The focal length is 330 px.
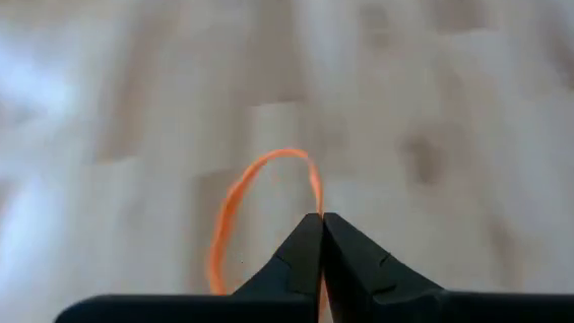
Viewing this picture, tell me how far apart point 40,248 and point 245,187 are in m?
0.141

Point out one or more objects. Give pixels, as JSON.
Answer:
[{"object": "orange rubber band", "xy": [230, 214]}]

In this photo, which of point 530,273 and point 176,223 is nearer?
point 530,273

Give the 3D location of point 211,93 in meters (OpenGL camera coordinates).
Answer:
(-0.055, 0.050, -0.246)

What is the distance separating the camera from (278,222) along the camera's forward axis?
197 mm

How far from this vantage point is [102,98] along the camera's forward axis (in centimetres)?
26.2

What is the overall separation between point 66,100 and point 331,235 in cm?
27.0

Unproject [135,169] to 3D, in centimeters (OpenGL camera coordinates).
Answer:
(-10.4, -0.5, -22.9)

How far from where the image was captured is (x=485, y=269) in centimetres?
16.8

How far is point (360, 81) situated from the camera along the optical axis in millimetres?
230

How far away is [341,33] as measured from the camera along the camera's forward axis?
0.824ft

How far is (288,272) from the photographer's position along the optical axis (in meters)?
0.065

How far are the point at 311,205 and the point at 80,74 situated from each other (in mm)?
224

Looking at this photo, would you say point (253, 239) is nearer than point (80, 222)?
Yes

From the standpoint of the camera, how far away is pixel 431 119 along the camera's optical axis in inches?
8.24

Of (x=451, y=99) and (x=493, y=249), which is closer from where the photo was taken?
(x=493, y=249)

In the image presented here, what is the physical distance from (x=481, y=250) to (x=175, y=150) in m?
0.199

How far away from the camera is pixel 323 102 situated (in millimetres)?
228
